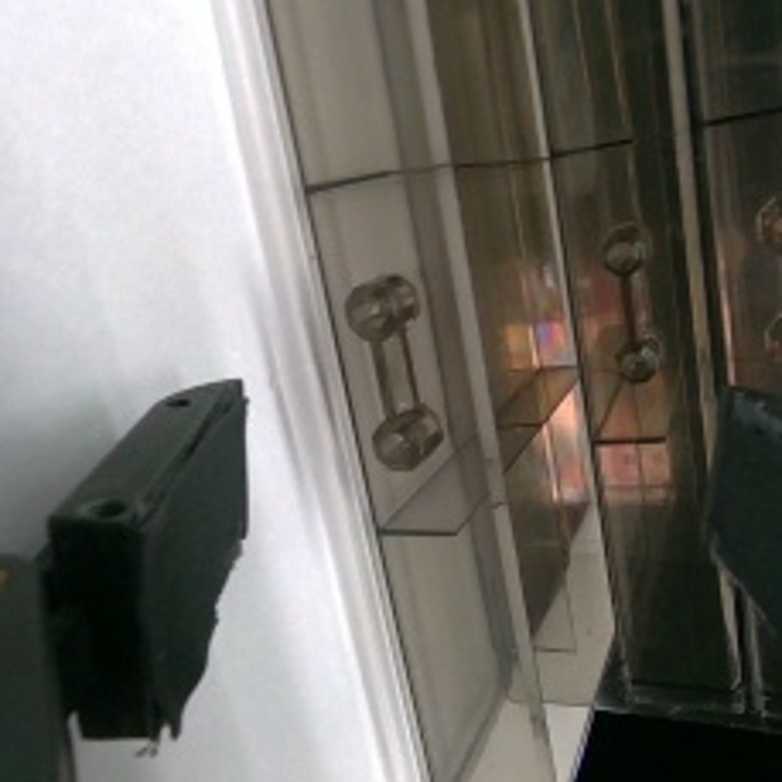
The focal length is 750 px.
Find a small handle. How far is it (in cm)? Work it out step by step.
Position in the image: (384, 305)
Endpoints: (376, 277), (414, 464)
Size in pixels = √((414 - 376)² + (464 - 277)²) = 191 px
Physical size ≈ 3.5 cm
Depth = focal length × physical size / size in pixels = 750 × 3.5 / 191 = 13.7 cm
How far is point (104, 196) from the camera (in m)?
0.101
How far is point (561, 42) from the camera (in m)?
0.163
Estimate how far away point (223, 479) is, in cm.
8.1
